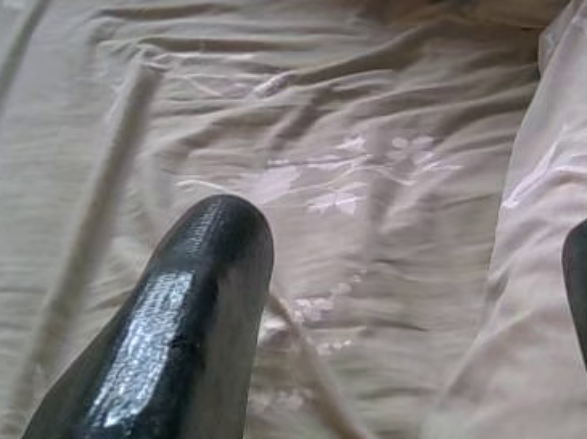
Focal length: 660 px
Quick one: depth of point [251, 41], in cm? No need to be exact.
72 cm.

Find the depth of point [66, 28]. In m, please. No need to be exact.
0.78 m.

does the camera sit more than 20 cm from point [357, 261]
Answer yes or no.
Yes.

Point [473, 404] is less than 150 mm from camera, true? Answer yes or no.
No.

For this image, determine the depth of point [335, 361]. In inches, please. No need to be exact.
17 in.

